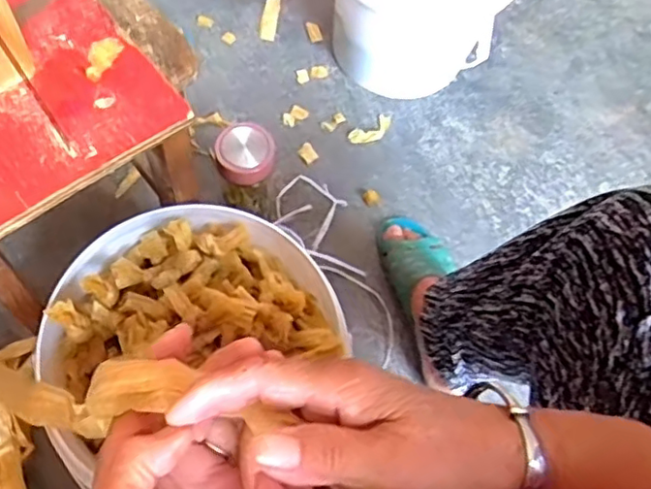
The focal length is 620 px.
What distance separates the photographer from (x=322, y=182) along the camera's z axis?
2.917ft

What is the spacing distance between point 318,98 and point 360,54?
0.093 metres

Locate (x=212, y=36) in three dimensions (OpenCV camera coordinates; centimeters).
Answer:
(-18.6, -33.6, 96.7)

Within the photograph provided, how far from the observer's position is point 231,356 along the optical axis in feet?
0.964

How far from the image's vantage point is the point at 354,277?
83.3cm

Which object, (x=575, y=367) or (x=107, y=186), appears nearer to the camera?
(x=575, y=367)

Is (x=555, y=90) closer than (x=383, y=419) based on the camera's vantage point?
No

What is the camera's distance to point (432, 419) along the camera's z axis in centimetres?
26.6

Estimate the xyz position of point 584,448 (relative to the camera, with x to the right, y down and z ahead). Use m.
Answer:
(0.105, 0.084, 0.283)

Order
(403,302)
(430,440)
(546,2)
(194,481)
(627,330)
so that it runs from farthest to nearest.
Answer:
(546,2) → (403,302) → (627,330) → (194,481) → (430,440)

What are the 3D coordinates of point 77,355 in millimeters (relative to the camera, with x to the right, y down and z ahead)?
(-229, 101, 548)

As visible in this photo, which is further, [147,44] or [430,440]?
[147,44]

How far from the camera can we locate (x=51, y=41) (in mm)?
401

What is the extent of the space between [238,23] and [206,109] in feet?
0.548

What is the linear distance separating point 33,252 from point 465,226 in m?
0.596

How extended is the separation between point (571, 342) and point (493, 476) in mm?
193

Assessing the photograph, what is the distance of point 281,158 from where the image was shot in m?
0.901

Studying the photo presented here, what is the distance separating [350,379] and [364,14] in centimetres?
67.1

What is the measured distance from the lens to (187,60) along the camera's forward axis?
1.375 ft

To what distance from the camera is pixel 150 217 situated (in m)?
0.574

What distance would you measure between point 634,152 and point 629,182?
5.4 cm

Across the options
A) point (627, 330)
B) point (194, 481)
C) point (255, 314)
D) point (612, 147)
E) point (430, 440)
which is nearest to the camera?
point (430, 440)

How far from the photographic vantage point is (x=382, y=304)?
0.824 m
